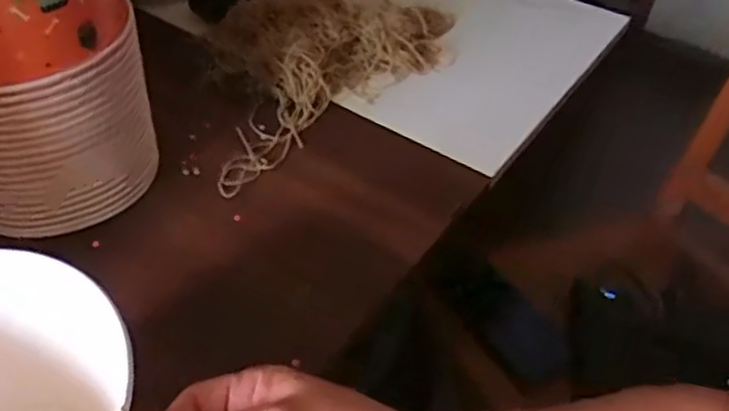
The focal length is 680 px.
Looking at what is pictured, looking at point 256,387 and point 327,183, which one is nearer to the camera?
point 256,387

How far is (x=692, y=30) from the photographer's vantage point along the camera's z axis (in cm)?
154.3

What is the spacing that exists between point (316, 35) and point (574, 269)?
57.5 cm

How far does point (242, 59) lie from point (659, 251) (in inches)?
26.71

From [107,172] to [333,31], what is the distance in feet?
0.998

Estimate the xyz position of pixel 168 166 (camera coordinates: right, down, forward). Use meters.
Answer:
(-0.173, -0.035, 0.577)

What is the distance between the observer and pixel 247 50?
679 millimetres

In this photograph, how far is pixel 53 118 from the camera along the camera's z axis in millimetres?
441

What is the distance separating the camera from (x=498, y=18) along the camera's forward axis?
3.001ft

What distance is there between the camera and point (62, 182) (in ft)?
1.597

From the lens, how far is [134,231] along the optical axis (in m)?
0.531

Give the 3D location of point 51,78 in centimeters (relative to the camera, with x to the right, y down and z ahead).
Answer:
(-20.8, -8.4, 42.1)

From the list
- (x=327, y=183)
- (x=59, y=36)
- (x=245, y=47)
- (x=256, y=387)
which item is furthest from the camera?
(x=245, y=47)

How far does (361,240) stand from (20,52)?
0.295m

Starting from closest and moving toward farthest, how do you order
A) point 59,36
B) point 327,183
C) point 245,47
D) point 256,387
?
point 256,387
point 59,36
point 327,183
point 245,47

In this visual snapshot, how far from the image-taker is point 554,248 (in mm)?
1043

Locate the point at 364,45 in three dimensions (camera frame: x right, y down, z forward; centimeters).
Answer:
(-0.3, -16.8, 70.2)

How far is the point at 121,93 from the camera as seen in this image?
0.484 meters

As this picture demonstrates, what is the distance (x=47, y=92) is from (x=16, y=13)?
60mm

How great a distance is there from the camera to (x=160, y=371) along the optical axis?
456 mm

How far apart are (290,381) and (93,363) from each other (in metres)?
0.125

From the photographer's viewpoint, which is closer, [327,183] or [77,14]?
[77,14]
